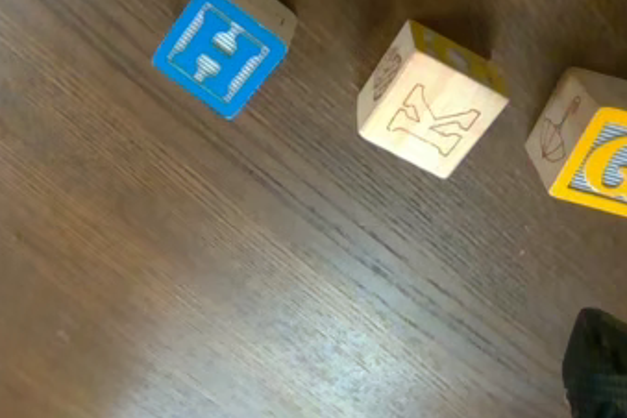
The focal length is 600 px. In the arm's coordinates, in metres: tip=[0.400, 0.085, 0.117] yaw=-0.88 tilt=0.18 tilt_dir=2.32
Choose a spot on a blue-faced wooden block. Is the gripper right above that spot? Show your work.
Blue-faced wooden block: at (224, 49)
Where the gripper would land: (298, 82)
Offset right in the picture ≈ -0.019 m
Offset up in the picture ≈ 0.021 m
Picture right, in the arm's axes = (cos(yaw), sin(yaw)) = (cos(-0.88), sin(-0.88)) = (0.637, -0.771)
Picture up, in the arm's axes = (-sin(yaw), cos(yaw)) = (0.771, 0.637)
Move = offset right · picture right + offset up · picture up = -0.019 · (0.637, -0.771) + 0.021 · (0.771, 0.637) = (0.004, 0.028) m
New position = tip + move = (0.400, 0.085) + (0.004, 0.028) = (0.404, 0.113) m
Length of the move = √(0.004² + 0.028²) = 0.028 m
Lined up (within 0.02 m)? 0.028 ≥ 0.02, so no
